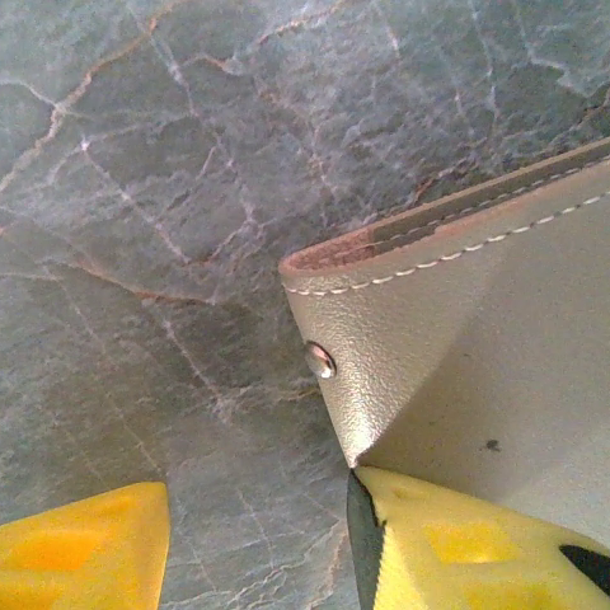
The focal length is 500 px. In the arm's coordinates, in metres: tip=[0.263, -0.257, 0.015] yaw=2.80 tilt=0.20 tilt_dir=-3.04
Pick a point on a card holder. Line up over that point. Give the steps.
Card holder: at (500, 318)
Spot straight below the gripper: (254, 477)
Offset right in the picture ≈ 0.033 m
Offset up in the picture ≈ 0.038 m
Picture right, in the arm's axes = (cos(yaw), sin(yaw)) = (cos(2.80), sin(2.80)) = (-0.942, 0.335)
Picture up, in the arm's axes = (-sin(yaw), cos(yaw)) = (-0.335, -0.942)
Move = offset right × picture right + offset up × picture up = 0.033 × (-0.942, 0.335) + 0.038 × (-0.335, -0.942) = (-0.044, -0.025) m
Target = tip + move = (0.263, -0.257) + (-0.044, -0.025) = (0.219, -0.282) m
Length of the move = √((-0.044)² + (-0.025)²) = 0.051 m
Lined up already (within 0.02 m)? 0.051 ≥ 0.02, so no
